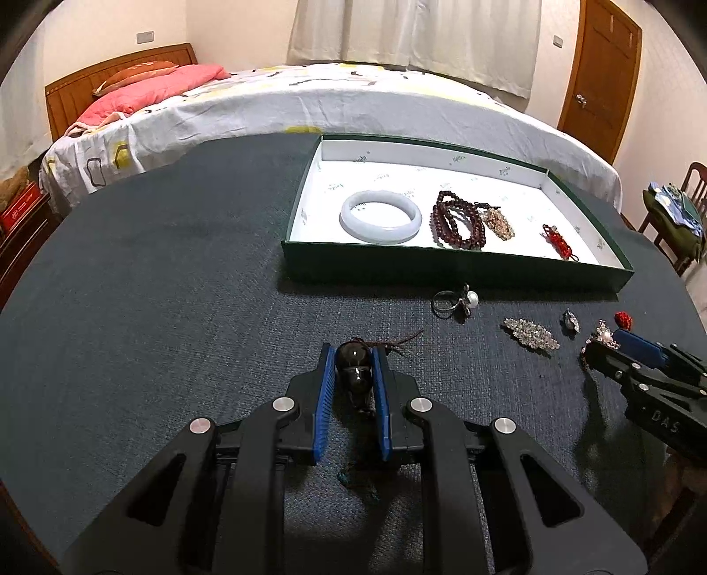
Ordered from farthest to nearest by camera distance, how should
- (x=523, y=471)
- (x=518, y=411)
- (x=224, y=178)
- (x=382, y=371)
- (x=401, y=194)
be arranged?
1. (x=224, y=178)
2. (x=401, y=194)
3. (x=518, y=411)
4. (x=382, y=371)
5. (x=523, y=471)

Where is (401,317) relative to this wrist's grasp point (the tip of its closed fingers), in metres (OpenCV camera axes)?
(0.029, -0.016, 0.034)

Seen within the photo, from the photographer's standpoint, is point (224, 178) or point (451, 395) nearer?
point (451, 395)

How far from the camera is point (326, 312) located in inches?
6.43

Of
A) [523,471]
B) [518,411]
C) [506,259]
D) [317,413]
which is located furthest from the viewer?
[506,259]

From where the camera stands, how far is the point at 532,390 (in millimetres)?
131

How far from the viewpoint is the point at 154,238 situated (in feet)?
0.67

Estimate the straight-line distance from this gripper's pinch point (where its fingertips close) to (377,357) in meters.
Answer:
0.03

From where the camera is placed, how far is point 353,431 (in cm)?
11.8

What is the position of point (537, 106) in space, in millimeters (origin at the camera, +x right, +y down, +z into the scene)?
(1394, -1356, 1372)

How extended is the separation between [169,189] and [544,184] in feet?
1.69

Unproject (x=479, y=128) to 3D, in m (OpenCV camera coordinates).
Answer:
(0.253, -0.318, 0.440)

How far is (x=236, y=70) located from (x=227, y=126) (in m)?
1.64

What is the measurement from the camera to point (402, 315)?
0.17 metres

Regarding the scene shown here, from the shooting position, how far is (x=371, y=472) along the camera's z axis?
10.4 cm

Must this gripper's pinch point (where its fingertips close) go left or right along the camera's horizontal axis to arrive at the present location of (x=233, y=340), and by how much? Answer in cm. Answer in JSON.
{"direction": "left", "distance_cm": 7.0}

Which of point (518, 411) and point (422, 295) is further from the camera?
point (422, 295)

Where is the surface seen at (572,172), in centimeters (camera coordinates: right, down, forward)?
(51.8, -26.9, 44.9)

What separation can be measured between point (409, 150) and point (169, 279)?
0.29 meters

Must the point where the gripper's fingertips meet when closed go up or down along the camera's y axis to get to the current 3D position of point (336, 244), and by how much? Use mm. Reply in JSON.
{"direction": "up", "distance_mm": 58}

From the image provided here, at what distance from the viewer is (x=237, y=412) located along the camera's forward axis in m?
0.12

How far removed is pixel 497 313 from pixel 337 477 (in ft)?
0.47

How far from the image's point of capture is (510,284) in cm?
17.6

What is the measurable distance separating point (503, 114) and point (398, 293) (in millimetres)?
512

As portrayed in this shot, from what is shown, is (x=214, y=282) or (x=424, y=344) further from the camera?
(x=214, y=282)

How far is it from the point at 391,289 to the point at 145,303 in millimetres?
179

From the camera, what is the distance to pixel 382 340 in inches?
5.98
